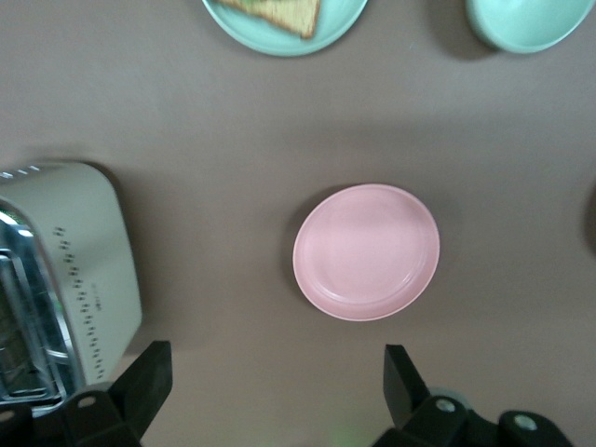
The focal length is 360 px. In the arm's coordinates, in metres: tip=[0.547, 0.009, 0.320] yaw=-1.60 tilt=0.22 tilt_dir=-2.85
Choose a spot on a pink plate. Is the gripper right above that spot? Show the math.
Pink plate: at (367, 251)
Going straight down, the gripper lands at: (275, 204)
Offset right in the image: about 0.124 m
Offset up in the image: about -0.071 m
Image right, in the arm's axes = (cos(yaw), sin(yaw)) = (cos(-1.60), sin(-1.60)) = (-0.029, -1.000)
Image up, in the arm's axes = (-sin(yaw), cos(yaw)) = (1.000, -0.029)
Move = offset right * image right + offset up * image up = 0.124 * (-0.029, -1.000) + (-0.071) * (1.000, -0.029) = (-0.075, -0.122) m
Target = tip + move = (0.547, 0.009) + (-0.075, -0.122) = (0.472, -0.113) m
Distance to move = sqrt((-0.075)^2 + (-0.122)^2) = 0.143 m
Lined up (within 0.02 m)? 0.143 >= 0.02, so no
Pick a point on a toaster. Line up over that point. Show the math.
Toaster: at (66, 279)
Going straight down, the gripper lands at: (275, 204)
Offset right in the image: about -0.190 m
Offset up in the image: about -0.028 m
Image right, in the arm's axes = (cos(yaw), sin(yaw)) = (cos(-1.60), sin(-1.60)) = (-0.029, -1.000)
Image up, in the arm's axes = (-sin(yaw), cos(yaw)) = (1.000, -0.029)
Move = offset right * image right + offset up * image up = -0.190 * (-0.029, -1.000) + (-0.028) * (1.000, -0.029) = (-0.022, 0.191) m
Target = tip + move = (0.547, 0.009) + (-0.022, 0.191) = (0.525, 0.200) m
Distance to move = sqrt((-0.022)^2 + 0.191^2) = 0.192 m
Lined up before the move (within 0.02 m)? 0.192 >= 0.02, so no
